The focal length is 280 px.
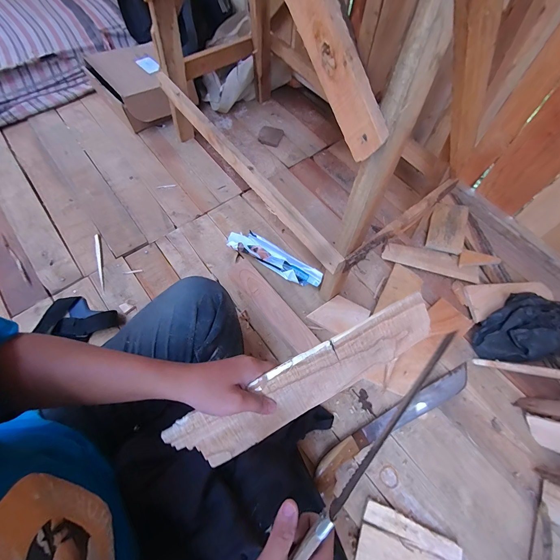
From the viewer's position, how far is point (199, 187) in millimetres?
859

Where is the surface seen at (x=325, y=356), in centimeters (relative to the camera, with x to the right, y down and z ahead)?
(5.7, 9.6, 34.8)

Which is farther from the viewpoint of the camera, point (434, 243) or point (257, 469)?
point (434, 243)

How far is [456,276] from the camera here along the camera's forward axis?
746 mm

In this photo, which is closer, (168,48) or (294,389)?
(294,389)

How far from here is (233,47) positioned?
815 millimetres

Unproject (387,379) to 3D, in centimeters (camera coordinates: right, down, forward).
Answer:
(24.1, 22.3, 62.5)

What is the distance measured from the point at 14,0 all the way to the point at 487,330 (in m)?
2.286

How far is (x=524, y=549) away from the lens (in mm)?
518

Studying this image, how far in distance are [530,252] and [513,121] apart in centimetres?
35.3

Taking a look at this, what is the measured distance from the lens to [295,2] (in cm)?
32.7

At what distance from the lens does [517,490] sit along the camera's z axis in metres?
0.564

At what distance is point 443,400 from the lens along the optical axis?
62.8 cm

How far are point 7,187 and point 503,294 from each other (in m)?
1.383

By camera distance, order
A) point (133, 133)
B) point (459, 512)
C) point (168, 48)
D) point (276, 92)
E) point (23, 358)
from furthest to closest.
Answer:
1. point (276, 92)
2. point (133, 133)
3. point (168, 48)
4. point (459, 512)
5. point (23, 358)

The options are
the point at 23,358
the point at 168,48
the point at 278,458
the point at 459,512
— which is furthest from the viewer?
the point at 168,48

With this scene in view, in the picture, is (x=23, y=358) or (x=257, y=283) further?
(x=257, y=283)

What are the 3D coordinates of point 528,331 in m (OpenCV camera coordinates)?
(0.559, 0.117, 0.629)

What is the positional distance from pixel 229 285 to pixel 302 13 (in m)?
0.527

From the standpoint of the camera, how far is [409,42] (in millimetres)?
272

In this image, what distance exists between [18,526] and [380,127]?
0.491 m

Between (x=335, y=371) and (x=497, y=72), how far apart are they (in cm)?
52.8

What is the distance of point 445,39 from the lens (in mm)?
283
